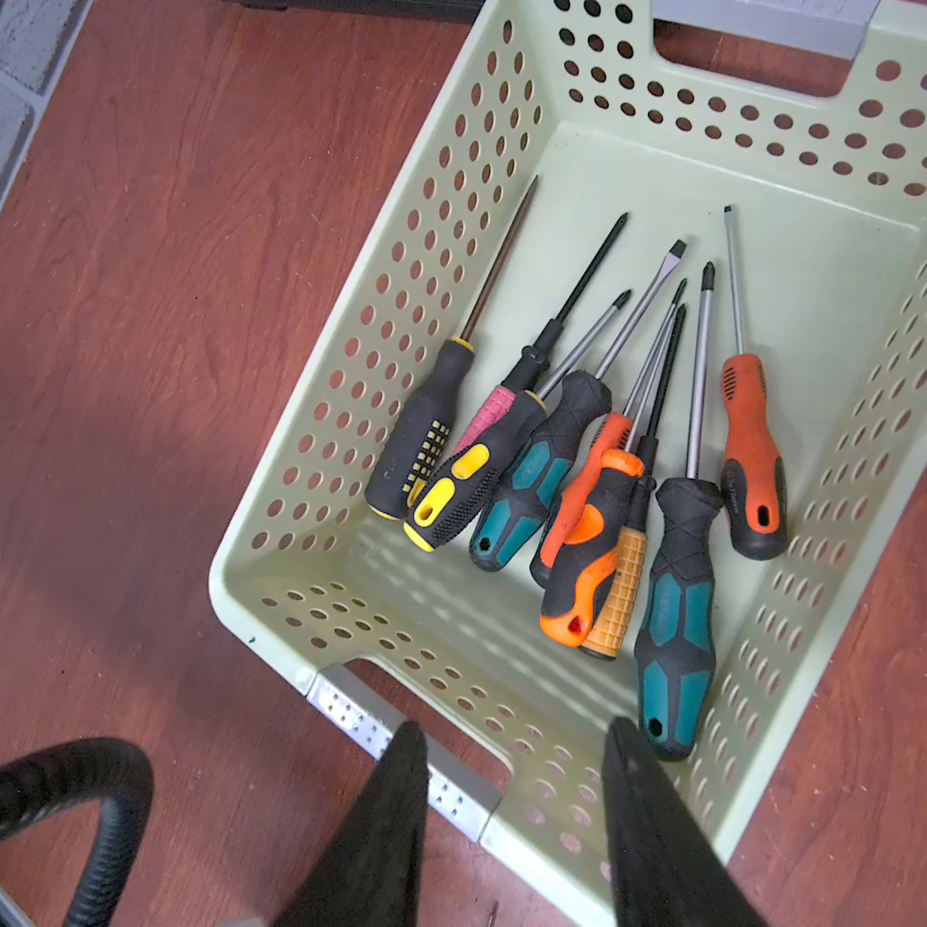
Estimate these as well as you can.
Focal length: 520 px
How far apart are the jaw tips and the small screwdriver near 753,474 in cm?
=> 16.4cm
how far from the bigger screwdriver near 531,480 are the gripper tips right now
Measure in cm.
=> 15.2cm
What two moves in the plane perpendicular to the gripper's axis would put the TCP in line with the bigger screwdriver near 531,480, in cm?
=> right: 0.2cm, down: 2.9cm
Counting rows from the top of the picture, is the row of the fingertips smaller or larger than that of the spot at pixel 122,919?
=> smaller
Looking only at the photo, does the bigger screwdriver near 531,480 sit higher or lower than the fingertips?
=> higher
